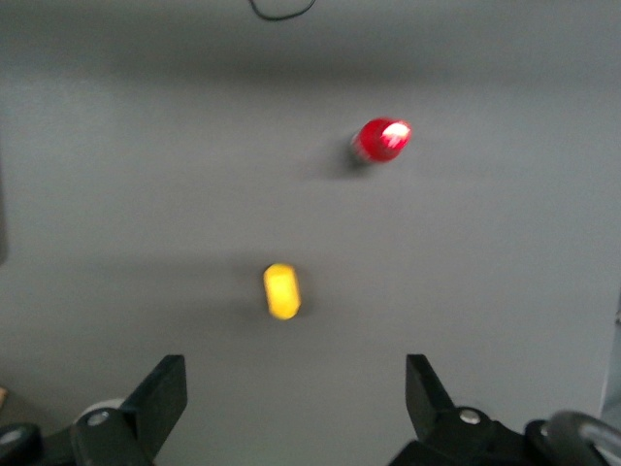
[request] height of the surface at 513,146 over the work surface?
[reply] It's 0 mm up.
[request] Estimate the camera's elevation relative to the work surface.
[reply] The camera is at 551 mm.
